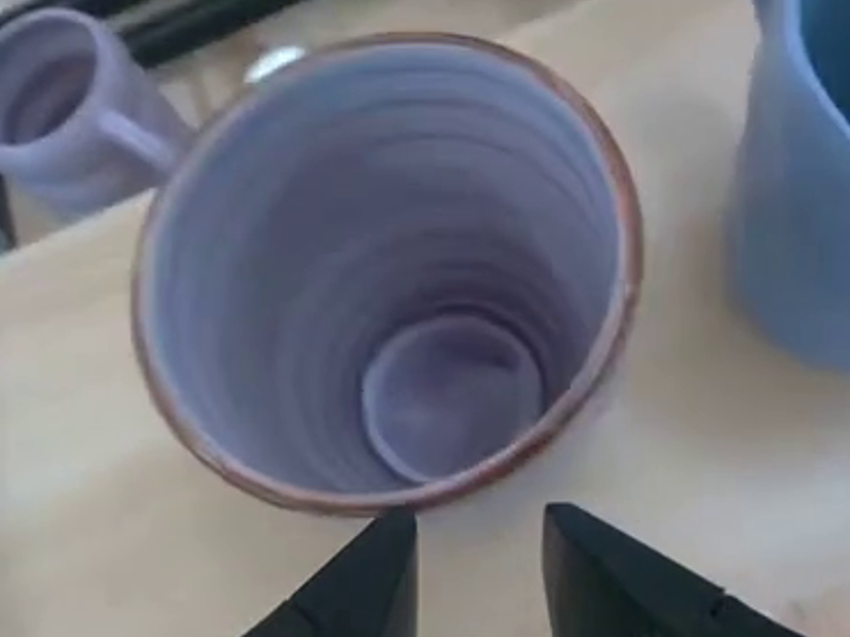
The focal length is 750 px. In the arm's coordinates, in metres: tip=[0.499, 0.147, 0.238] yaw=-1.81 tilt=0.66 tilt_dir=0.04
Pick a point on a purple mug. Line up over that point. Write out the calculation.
Purple mug: pixel (386, 260)
Where the gripper would land: (522, 568)
Offset right in the picture ≈ -0.028 m
Offset up in the picture ≈ 0.071 m
Picture right, in the arm's axes = (cos(yaw), sin(yaw)) = (cos(-1.81), sin(-1.81)) = (-0.237, -0.972)
Picture up, in the arm's axes = (-sin(yaw), cos(yaw)) = (0.972, -0.237)
Move = offset right × picture right + offset up × picture up = -0.028 × (-0.237, -0.972) + 0.071 × (0.972, -0.237) = (0.076, 0.010) m
Target = tip + move = (0.499, 0.147) + (0.076, 0.010) = (0.575, 0.157) m
Distance to move = √(0.076² + 0.010²) = 0.077 m
Already lined up (within 0.02 m)? 0.077 ≥ 0.02, so no
